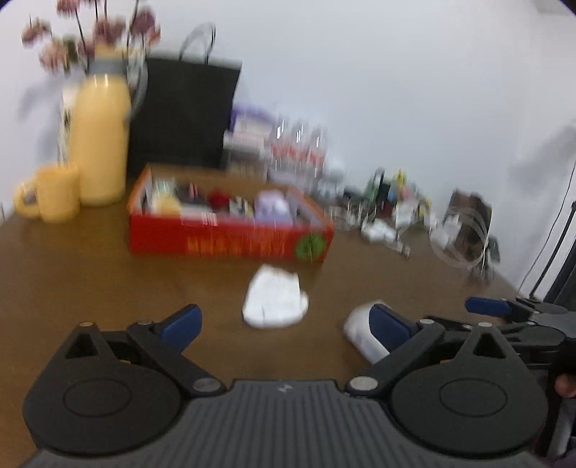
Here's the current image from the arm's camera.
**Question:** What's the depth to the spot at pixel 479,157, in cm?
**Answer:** 105.0 centimetres

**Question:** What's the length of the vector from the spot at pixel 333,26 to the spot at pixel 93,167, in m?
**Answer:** 0.743 metres

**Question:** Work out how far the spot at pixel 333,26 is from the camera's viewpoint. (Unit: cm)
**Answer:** 61.1 centimetres

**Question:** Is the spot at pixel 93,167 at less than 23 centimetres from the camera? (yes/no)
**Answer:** no

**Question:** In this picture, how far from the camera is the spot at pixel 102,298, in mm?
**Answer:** 259 millimetres

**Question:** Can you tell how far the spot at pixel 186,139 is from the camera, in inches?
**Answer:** 23.0 inches

